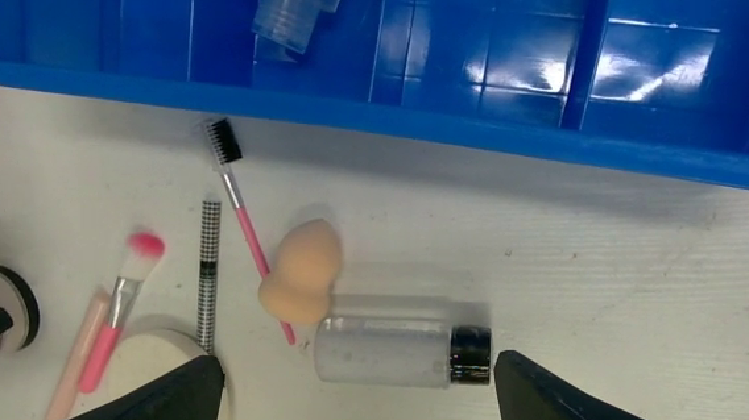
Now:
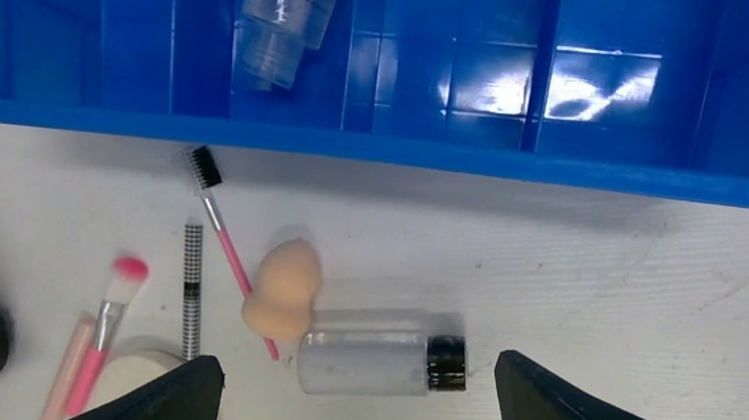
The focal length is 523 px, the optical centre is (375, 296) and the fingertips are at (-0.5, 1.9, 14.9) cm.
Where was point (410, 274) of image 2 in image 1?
[436, 260]
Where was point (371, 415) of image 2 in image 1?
[388, 405]
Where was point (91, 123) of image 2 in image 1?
[106, 89]
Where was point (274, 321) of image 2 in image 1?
[292, 305]
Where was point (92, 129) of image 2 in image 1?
[107, 96]
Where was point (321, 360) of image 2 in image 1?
[338, 346]
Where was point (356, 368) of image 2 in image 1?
[375, 357]
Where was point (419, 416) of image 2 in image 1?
[440, 409]
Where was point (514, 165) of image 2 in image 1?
[555, 145]
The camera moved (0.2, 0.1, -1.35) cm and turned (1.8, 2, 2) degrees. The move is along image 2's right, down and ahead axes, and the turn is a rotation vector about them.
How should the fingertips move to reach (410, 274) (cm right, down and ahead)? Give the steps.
Same point in image 1: (436, 260)
Lens distortion: small
Without the rotation = (436, 260) rotated by (-1.8, -2, -2) degrees = (416, 275)
Disparity in x = 416 - 410 = 6 px, too small to triangulate
Depth by eye ≈ 29.3 cm
Right of the camera = (x - centre x) * depth / focal length = (410 - 375) * 29.3 / 523 = 2.0 cm
Down from the camera = (y - centre y) * depth / focal length = (274 - 296) * 29.3 / 523 = -1.2 cm
From the fingertips = (right, down, depth) - fingertips = (2.0, -1.2, 29.3) - (-0.5, 1.9, 14.9) = (2.5, -3.1, 14.4) cm
Between the fingers? no
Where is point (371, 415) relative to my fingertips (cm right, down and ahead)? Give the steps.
Same point in image 1: (388, 405)
Lens distortion: small
Without the rotation = (388, 405) rotated by (-1.8, -2, -2) degrees = (374, 422)
Disparity in y = 422 - 415 = 7 px, too small to triangulate
Depth by eye ≈ 31.5 cm
Right of the camera = (x - centre x) * depth / focal length = (371 - 375) * 31.5 / 523 = -0.2 cm
Down from the camera = (y - centre y) * depth / focal length = (415 - 296) * 31.5 / 523 = 7.2 cm
From the fingertips = (right, down, depth) - fingertips = (-0.2, 7.2, 31.5) - (-0.5, 1.9, 14.9) = (0.3, 5.3, 16.6) cm
Between the fingers? no
